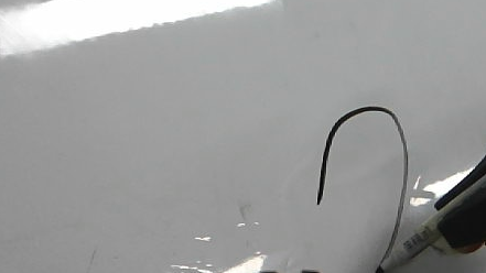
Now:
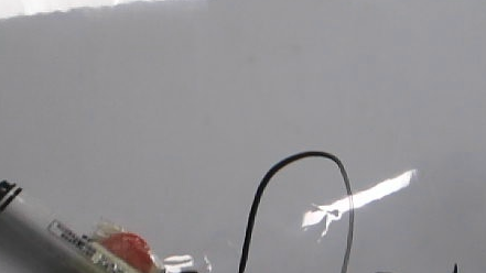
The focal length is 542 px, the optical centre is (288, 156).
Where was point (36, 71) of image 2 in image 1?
[168, 52]
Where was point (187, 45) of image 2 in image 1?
[270, 29]
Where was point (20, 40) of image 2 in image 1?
[155, 31]
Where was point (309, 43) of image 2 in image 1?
[364, 22]
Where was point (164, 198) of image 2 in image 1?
[260, 142]
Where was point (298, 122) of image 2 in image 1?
[358, 85]
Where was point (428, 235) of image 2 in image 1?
hidden
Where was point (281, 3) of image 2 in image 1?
out of view
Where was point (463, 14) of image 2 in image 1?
out of view
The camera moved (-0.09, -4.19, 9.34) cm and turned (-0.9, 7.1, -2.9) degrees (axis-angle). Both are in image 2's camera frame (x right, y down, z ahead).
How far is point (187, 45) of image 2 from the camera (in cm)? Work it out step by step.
In image 1: (270, 29)
Lens distortion: small
With the camera's turn undone = (270, 29) rotated by (0.9, -7.1, 2.9) degrees = (209, 16)
Parallax in y = 16 - 45 = -29 px
Pixels from centre = 16 - 156 = -140 px
Depth = (focal length * move down - pixels from centre * move ahead) / parallax = (542 * (-4.19) - (-140) * 9.34) / (-29) = (-2270.98 - (-1307.6)) / (-29) = -963.38 / (-29) = 33.2 cm
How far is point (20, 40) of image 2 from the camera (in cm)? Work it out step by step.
In image 1: (155, 31)
Lens distortion: small
With the camera's turn undone = (155, 31) rotated by (0.9, -7.1, 2.9) degrees = (88, 8)
Parallax in x = 88 - 20 = 68 px
Pixels from centre = 88 - 288 = -200 px
Depth = (focal length * move right - pixels from centre * move ahead) / parallax = (542 * (-0.09) - (-200) * 9.34) / 68 = (-48.78 - (-1868)) / 68 = 1819.22 / 68 = 26.8 cm
